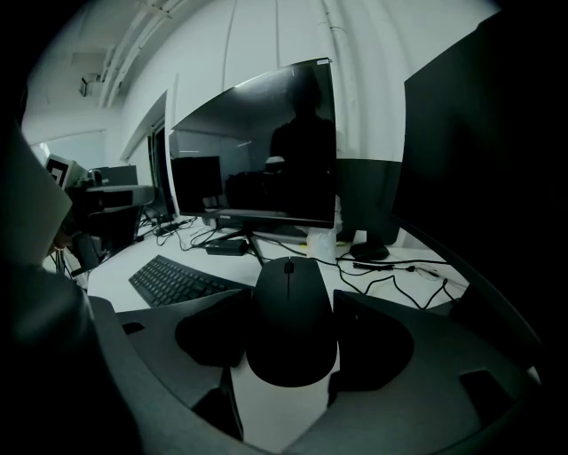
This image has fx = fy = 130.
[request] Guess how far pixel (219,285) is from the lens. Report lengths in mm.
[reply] Close to 233 mm.
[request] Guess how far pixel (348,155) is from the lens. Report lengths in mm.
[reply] Close to 352 mm.
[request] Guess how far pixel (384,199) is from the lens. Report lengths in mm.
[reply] Close to 307 mm.
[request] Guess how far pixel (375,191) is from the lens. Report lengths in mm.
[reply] Close to 310 mm.
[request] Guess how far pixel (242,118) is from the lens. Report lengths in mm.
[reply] Close to 258 mm.
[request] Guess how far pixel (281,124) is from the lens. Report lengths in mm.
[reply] Close to 237 mm.
